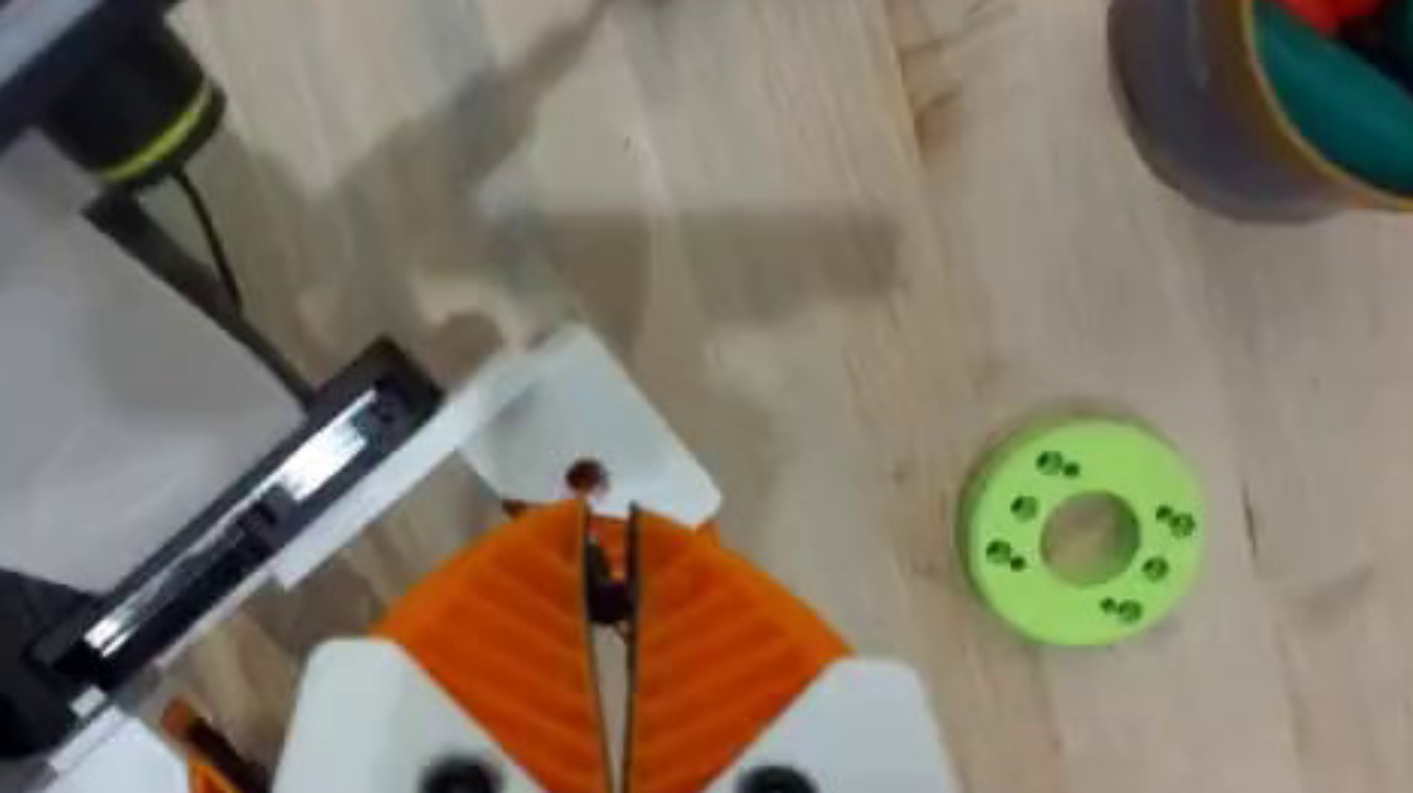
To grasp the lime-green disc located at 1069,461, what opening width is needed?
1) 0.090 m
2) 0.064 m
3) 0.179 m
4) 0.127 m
1
